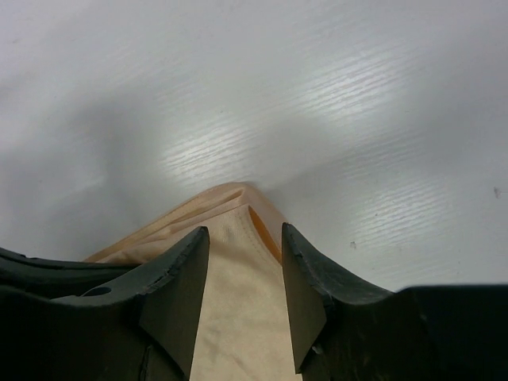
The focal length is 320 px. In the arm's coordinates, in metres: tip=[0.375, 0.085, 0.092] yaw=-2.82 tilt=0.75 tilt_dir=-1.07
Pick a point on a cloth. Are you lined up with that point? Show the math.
Cloth: pixel (244, 339)
Where the gripper would land if lowered vertically: (263, 209)
Gap right in the picture ≈ -0.016 m
Gap up in the picture ≈ -0.101 m
Picture right, in the arm's axes = (cos(yaw), sin(yaw)) = (cos(-2.82), sin(-2.82)) = (-0.949, -0.316)
Picture up, in the arm's axes = (-sin(yaw), cos(yaw)) = (0.316, -0.949)
Move = gap right * picture right + gap up * picture up = -0.016 * (-0.949, -0.316) + (-0.101) * (0.316, -0.949) = (-0.017, 0.101) m
Target = tip + move = (0.375, 0.085) + (-0.017, 0.101) = (0.358, 0.186) m
Distance to move = sqrt((-0.017)^2 + 0.101^2) = 0.102 m
Lined up (within 0.02 m)? 0.102 >= 0.02, so no
